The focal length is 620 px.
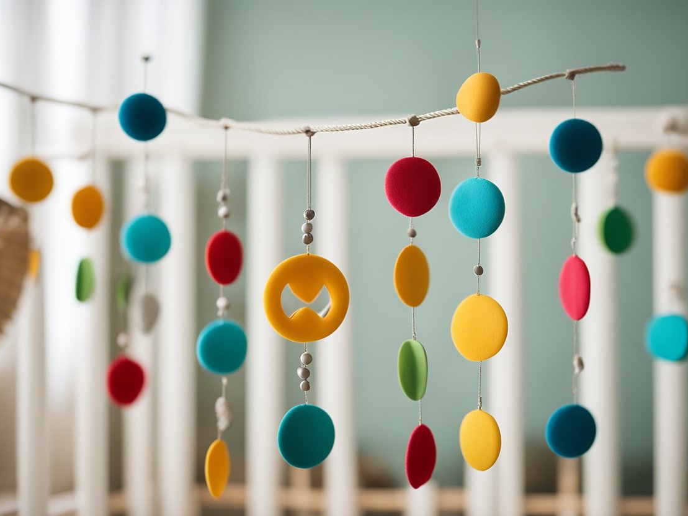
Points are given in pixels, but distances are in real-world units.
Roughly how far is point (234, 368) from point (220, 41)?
3.60 feet

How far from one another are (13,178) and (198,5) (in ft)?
3.13

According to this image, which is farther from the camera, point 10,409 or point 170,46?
point 170,46

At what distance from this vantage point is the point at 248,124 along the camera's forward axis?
2.04 feet

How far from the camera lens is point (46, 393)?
90 cm

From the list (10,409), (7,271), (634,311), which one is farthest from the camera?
(634,311)

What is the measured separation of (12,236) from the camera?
811 mm

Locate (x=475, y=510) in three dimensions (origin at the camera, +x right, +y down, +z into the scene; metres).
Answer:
(0.20, 0.38, 0.92)

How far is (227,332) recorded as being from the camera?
57 centimetres

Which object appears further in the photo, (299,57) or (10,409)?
(299,57)

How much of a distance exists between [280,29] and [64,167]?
59 cm

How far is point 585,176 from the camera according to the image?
0.90 metres

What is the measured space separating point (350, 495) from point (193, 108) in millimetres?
915

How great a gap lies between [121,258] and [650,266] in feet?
3.60

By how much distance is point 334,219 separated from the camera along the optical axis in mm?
897

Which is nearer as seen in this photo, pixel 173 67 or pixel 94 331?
pixel 94 331

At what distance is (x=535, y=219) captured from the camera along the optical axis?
1.36 meters

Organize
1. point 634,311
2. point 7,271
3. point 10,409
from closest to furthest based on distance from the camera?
point 7,271 → point 10,409 → point 634,311

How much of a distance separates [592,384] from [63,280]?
3.09 feet

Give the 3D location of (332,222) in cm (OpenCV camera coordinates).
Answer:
(-2, -5, 90)

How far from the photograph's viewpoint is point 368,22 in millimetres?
1419

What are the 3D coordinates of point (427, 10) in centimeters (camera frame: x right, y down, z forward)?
(19, -56, 140)

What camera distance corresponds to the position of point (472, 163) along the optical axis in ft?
4.38
